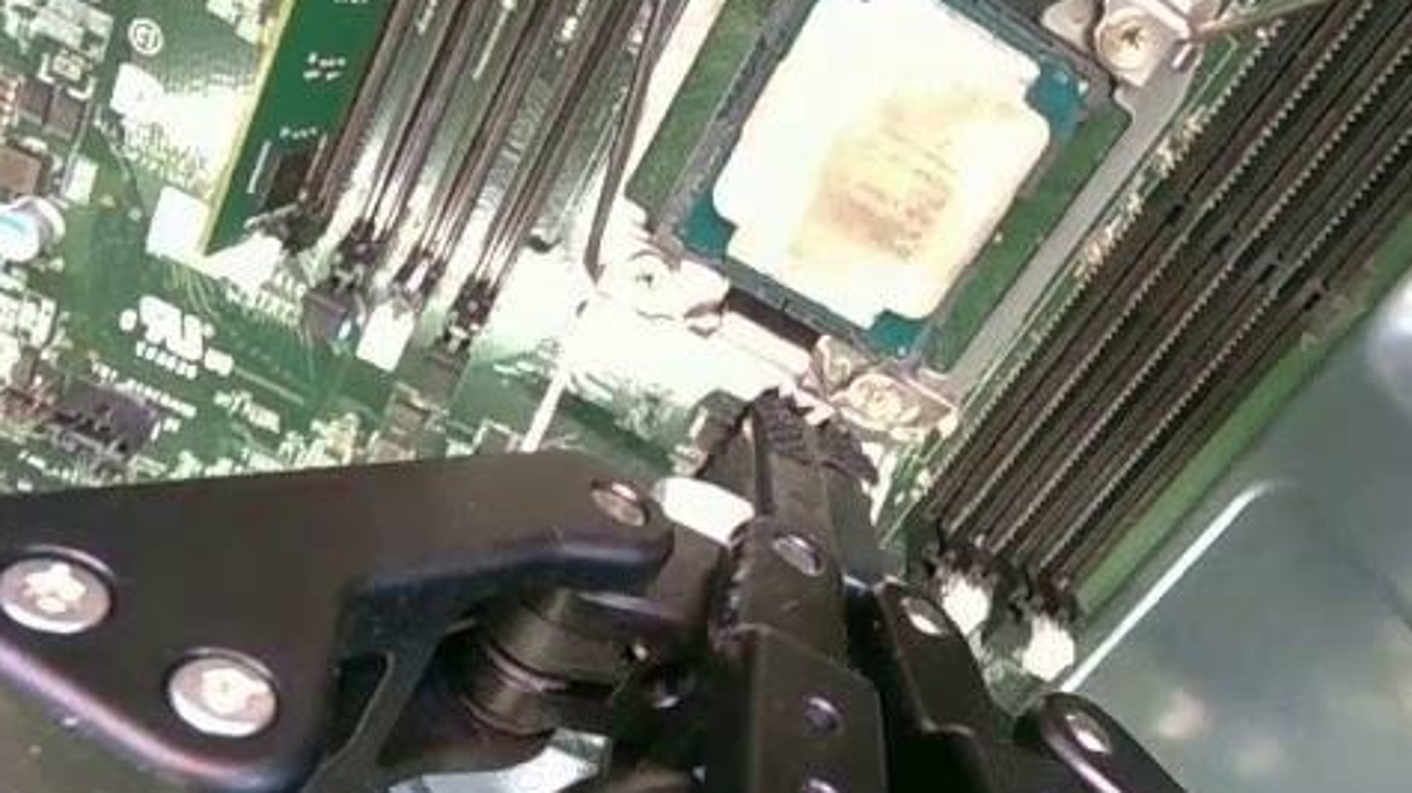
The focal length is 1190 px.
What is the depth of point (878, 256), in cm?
19.4
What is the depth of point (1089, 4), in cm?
17.8
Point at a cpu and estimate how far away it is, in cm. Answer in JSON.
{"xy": [890, 117], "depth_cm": 18.2}
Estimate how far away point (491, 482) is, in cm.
10.7
